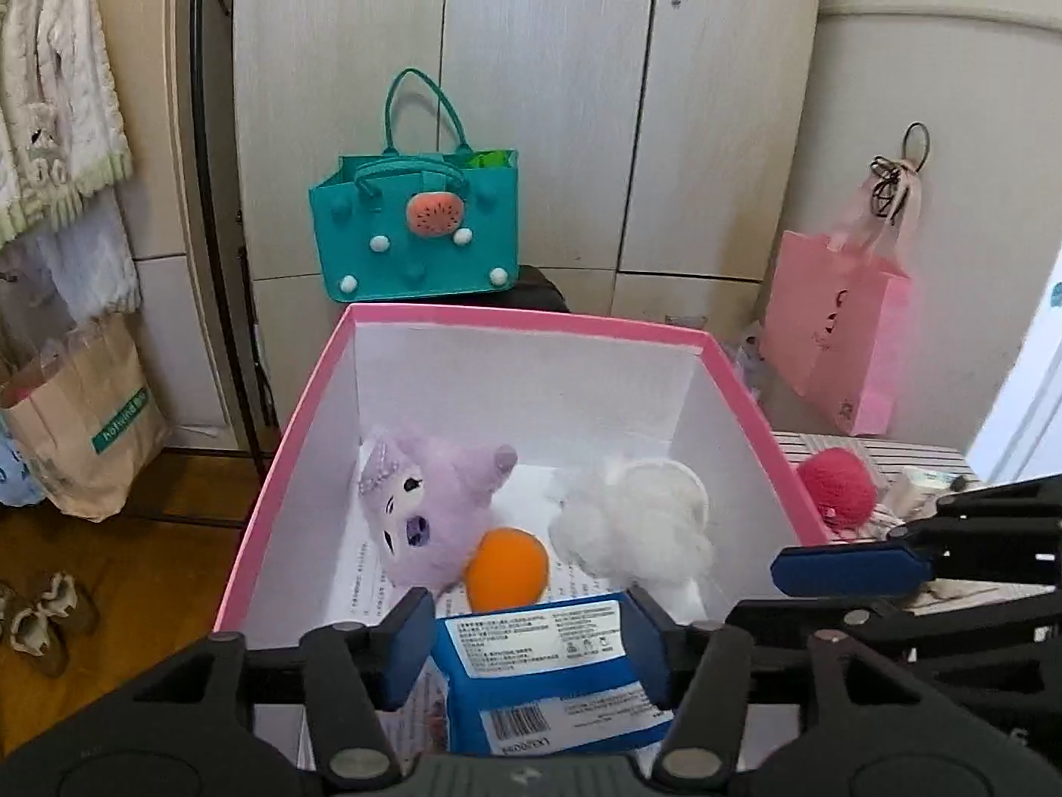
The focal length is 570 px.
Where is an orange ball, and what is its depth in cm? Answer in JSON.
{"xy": [507, 573], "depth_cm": 26.2}
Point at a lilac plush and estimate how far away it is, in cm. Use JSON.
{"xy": [423, 490], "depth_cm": 25.6}
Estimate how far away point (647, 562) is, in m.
0.275
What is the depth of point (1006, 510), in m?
0.134
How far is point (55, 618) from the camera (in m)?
0.842
